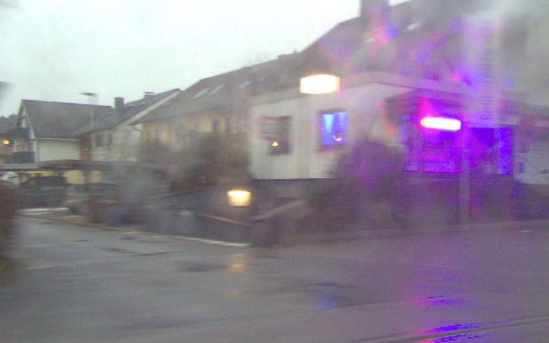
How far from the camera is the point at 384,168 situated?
1802 cm

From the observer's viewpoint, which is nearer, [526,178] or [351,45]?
[526,178]

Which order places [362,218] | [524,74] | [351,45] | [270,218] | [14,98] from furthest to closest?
[351,45]
[524,74]
[362,218]
[270,218]
[14,98]

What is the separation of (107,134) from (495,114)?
1426 centimetres

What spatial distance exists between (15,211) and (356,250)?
6.63 metres

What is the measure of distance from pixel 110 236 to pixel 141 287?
728 centimetres

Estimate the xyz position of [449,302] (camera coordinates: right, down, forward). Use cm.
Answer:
(221, 159, 829)

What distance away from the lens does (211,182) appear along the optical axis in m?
23.7

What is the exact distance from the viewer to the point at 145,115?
53.8m

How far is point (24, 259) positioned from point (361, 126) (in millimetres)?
12140

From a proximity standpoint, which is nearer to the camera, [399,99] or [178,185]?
[399,99]

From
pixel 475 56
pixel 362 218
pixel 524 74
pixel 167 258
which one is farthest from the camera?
pixel 524 74

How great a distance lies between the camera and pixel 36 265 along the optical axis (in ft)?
34.3

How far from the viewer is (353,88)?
68.6ft

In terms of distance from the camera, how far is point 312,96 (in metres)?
22.7

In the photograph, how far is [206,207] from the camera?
23.6 meters

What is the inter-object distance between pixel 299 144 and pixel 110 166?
288 inches

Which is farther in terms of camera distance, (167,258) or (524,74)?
(524,74)

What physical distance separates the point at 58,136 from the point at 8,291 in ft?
239

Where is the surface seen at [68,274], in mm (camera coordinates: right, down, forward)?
(-3025, 1454, 9586)

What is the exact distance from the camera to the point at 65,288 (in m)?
8.55

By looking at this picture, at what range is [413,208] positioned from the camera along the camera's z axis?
714 inches

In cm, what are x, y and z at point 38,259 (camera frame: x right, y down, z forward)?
(-399, 143, 1106)
